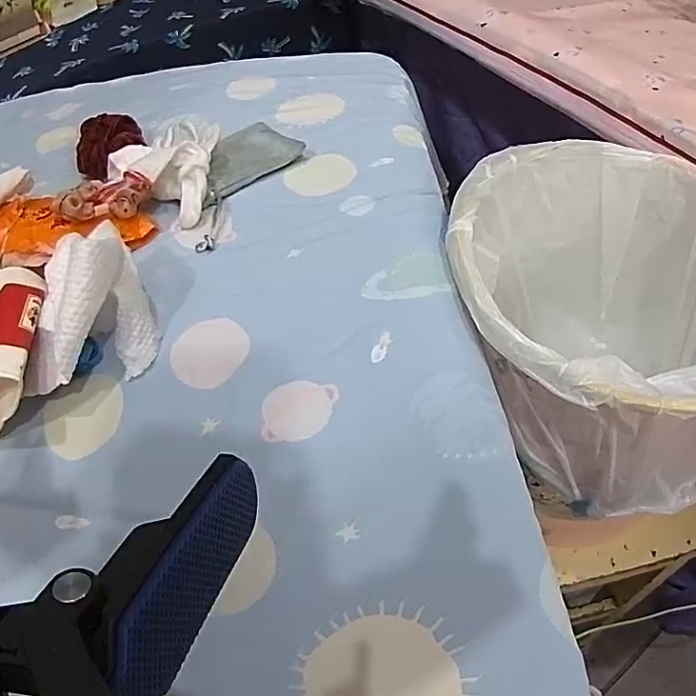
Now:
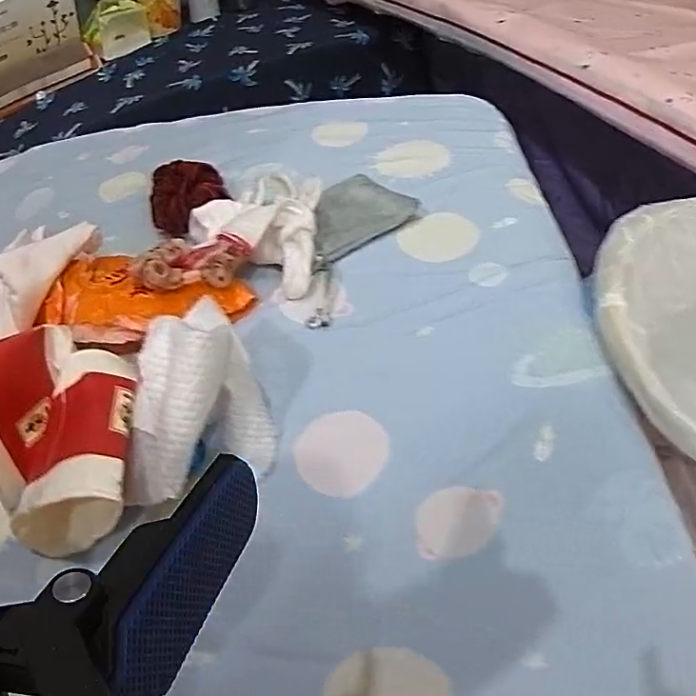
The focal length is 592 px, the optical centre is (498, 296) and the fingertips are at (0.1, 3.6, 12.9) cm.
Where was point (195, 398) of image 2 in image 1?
[84, 296]
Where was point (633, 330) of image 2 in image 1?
[480, 253]
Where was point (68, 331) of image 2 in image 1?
out of view
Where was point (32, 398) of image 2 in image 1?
out of view
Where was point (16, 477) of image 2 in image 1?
out of view
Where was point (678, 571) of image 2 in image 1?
[492, 465]
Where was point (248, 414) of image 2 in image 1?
[134, 318]
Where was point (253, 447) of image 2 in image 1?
[138, 346]
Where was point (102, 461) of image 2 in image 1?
[9, 350]
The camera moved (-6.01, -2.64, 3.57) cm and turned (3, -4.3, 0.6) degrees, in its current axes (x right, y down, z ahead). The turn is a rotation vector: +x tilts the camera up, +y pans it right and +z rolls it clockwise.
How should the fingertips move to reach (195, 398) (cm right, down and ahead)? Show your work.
Match in image 1: (84, 296)
Lens distortion: too large to triangulate
Depth: about 21.3 cm
Right of the camera: about -12.2 cm
Down from the camera: about 4.1 cm
Offset = (right, down, depth) - fingertips = (-12.2, 4.1, 21.3) - (0.1, 3.6, 12.9) = (-12.3, 0.5, 8.4) cm
Would the fingertips close on that exact spot? no
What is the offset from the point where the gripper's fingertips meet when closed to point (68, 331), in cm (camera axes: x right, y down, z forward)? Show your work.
Match in image 1: out of view, so can't triangulate
Depth: about 24.7 cm
Right of the camera: about -22.4 cm
Down from the camera: about 1.9 cm
Offset = (right, down, depth) - fingertips = (-22.4, 1.9, 24.7) - (0.1, 3.6, 12.9) = (-22.5, -1.7, 11.8) cm
Would the fingertips close on that exact spot? no
